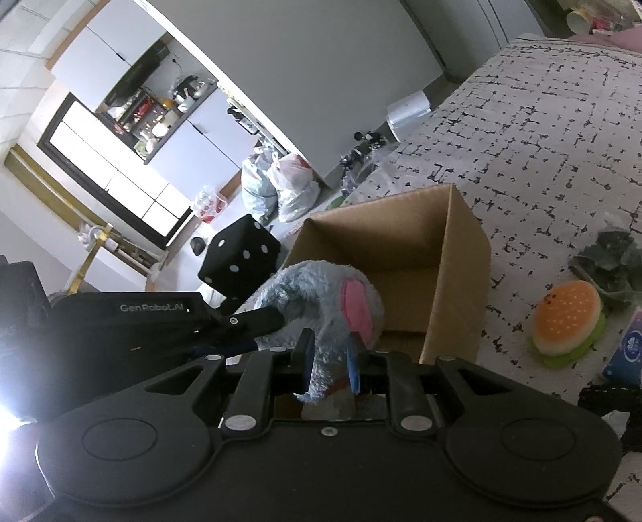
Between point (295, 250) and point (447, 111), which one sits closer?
point (295, 250)

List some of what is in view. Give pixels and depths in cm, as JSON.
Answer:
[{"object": "box", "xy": [458, 265], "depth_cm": 16.6}]

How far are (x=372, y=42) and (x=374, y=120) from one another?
393mm

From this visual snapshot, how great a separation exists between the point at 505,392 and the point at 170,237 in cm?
317.7

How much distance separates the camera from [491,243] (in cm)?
24.8

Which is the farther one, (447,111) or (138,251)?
(138,251)

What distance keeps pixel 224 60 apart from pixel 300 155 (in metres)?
0.572

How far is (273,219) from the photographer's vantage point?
61.44 inches

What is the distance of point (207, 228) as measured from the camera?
2217 millimetres

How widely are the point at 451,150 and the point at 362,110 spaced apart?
1079mm

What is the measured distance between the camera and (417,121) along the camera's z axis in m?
1.099

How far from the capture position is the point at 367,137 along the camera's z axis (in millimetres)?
1196

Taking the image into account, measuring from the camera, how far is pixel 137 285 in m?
2.318

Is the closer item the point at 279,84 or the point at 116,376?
the point at 116,376

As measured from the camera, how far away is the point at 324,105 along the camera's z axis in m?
1.186

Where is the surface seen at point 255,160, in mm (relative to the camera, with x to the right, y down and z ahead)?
(-370, -523, 1406)

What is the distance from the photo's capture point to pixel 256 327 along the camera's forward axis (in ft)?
0.566

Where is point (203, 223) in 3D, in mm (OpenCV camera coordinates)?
(-1071, -355, 2366)
